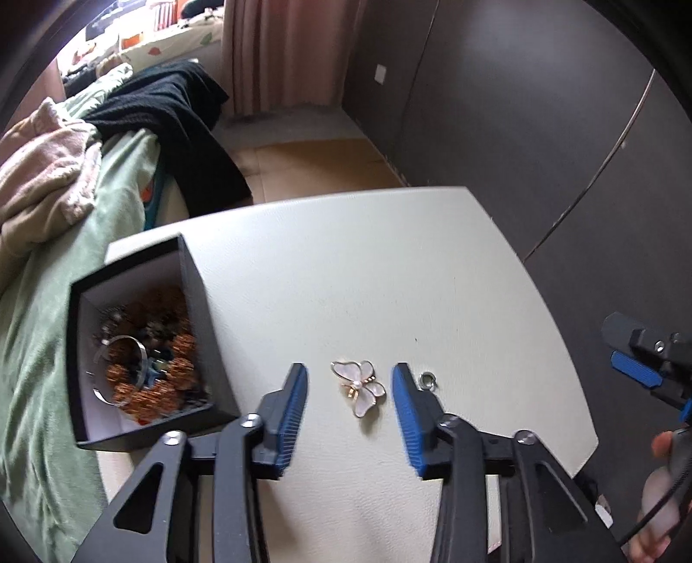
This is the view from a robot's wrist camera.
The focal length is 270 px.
Q1. How far off is point (502, 342) from whoever took this picture? Tell me briefly.
A1. Roughly 0.205 m from the viewpoint.

Q2. depth of point (161, 140)
Answer in a sentence.
A2. It's roughly 0.382 m from the lens.

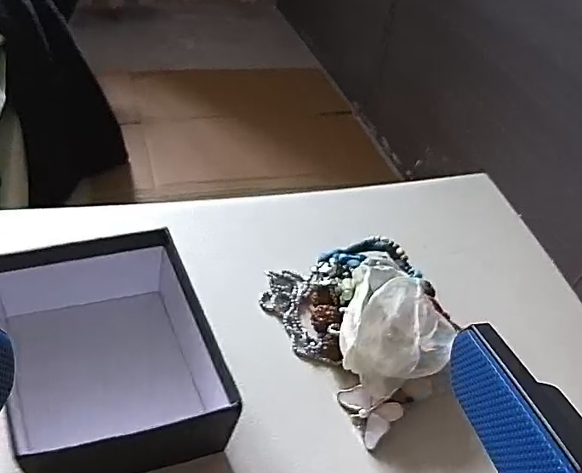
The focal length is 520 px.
Q3. How far off is point (404, 259) from whoever took this picture? Tell me briefly.
A3. Roughly 0.338 m from the viewpoint.

Q4. depth of point (571, 138)
Answer in a sentence.
A4. It's roughly 0.736 m from the lens.

